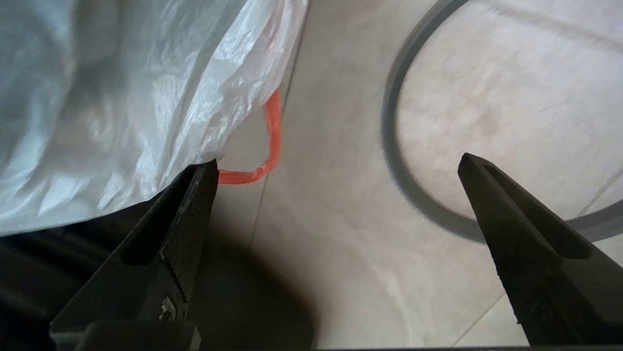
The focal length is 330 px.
In camera coordinates, the spot at pixel (436, 74) has a depth of 29.4 cm.
Of the spot at pixel (320, 334) and the spot at pixel (485, 340), the one in front from the camera's view is the spot at pixel (485, 340).
Measured from the camera, the spot at pixel (215, 273) is 40.9 cm away.
The direct distance between the spot at pixel (436, 105) and the spot at pixel (320, 334) works out to 37.8 cm.
